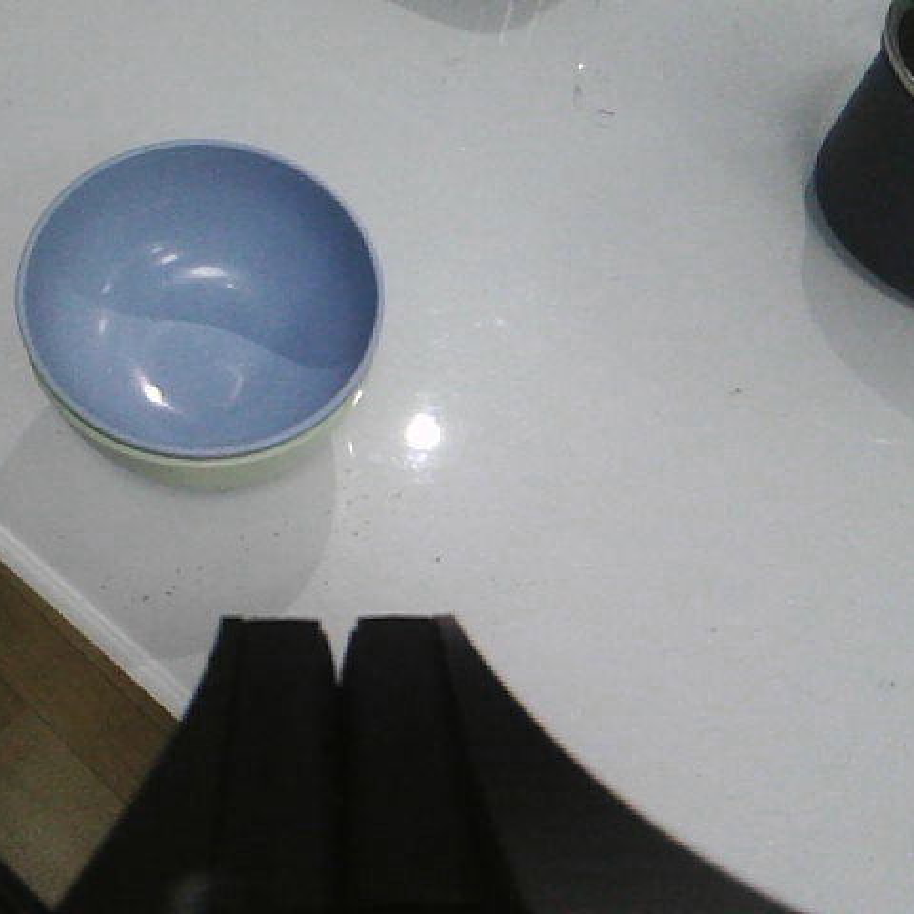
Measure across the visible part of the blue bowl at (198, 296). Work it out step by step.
Real size ≈ 13.3 cm
Edges: (18, 306), (379, 295)
Size in the image = √((379 - 18)² + (306 - 295)²) = 361 px
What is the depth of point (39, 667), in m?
1.108
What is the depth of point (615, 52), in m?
0.564
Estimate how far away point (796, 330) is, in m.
0.455
